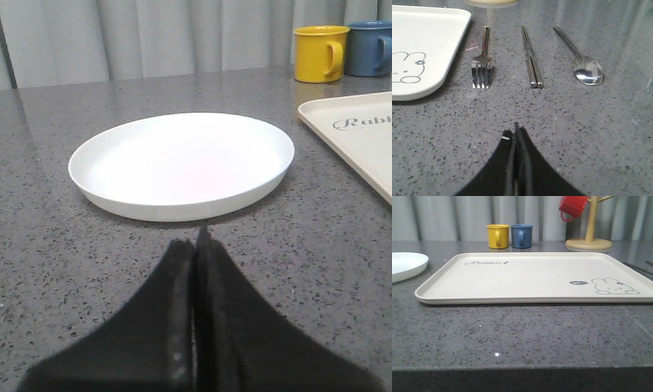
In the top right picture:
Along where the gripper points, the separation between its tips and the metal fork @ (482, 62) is 13.9 cm.
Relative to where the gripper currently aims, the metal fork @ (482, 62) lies 3.7 cm left and 1.2 cm up.
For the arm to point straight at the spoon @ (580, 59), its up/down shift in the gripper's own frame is 0.3 cm up.
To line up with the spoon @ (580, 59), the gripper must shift right.
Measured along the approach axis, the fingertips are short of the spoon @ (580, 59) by 19.1 cm.
